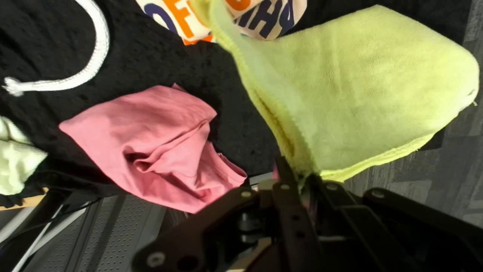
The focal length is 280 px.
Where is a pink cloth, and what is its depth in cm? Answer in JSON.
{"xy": [140, 133], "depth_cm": 31.8}
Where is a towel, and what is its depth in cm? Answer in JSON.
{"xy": [20, 156], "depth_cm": 40.3}
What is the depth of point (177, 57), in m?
0.339
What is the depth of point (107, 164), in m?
0.347
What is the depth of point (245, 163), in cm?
43.8
